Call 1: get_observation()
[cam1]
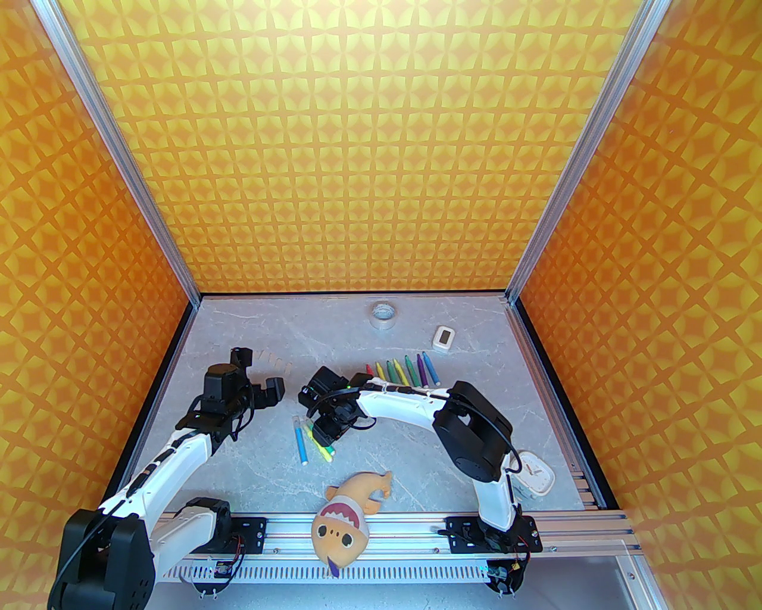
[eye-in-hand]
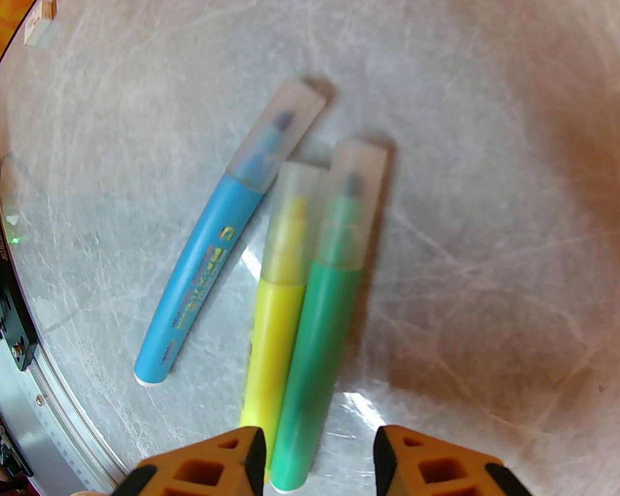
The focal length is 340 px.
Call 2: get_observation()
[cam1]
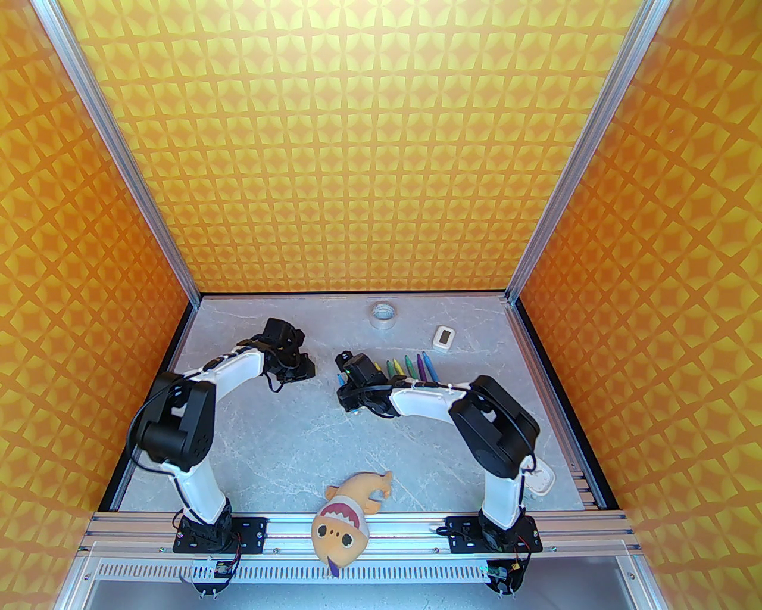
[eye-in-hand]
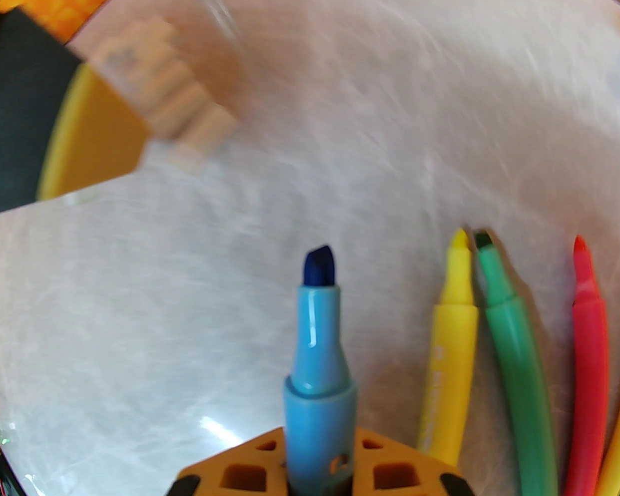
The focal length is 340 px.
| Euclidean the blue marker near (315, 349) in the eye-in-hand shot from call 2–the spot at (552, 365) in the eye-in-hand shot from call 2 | 101 millimetres |
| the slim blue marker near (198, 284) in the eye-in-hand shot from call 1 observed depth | 111 millimetres |
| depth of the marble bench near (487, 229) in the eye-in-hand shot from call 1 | 93 millimetres |
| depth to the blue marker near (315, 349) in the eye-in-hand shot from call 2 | 57 millimetres |
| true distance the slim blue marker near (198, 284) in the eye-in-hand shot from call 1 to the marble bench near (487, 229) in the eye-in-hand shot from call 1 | 97 millimetres |
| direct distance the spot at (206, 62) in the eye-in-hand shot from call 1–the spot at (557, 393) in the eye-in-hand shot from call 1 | 186 millimetres |
